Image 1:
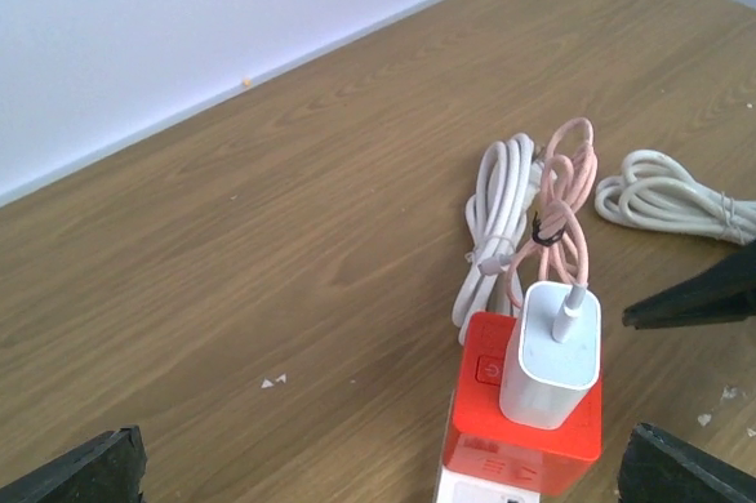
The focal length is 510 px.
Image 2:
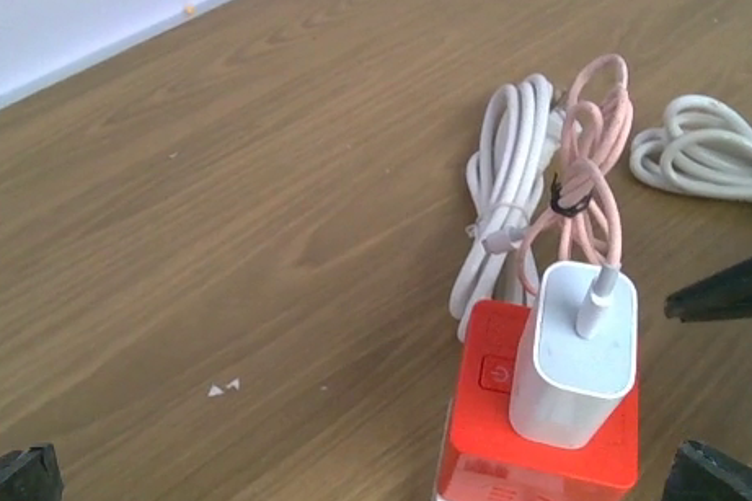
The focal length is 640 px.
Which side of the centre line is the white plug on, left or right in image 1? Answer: Right.
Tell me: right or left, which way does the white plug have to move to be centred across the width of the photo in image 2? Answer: Left.
